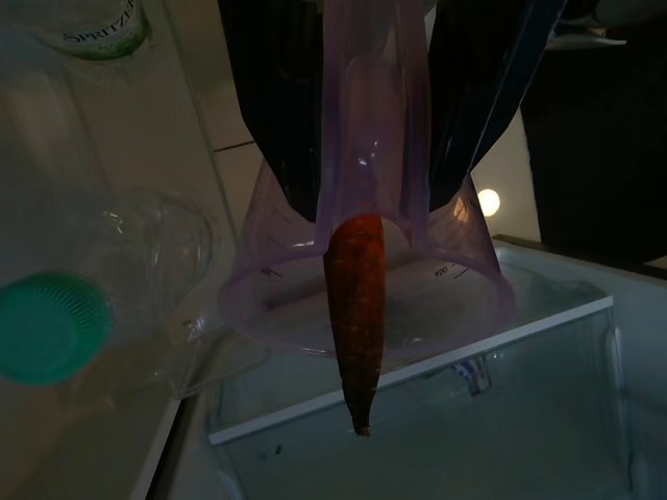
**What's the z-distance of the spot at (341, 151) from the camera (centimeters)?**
8.4 cm.

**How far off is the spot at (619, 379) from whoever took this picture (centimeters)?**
That's 48.3 cm.

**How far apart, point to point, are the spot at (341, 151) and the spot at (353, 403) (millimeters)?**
About 70 mm.

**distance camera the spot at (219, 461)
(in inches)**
About 15.9 in from the camera.

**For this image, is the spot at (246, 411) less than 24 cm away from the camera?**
no

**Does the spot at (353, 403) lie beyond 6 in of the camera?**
no

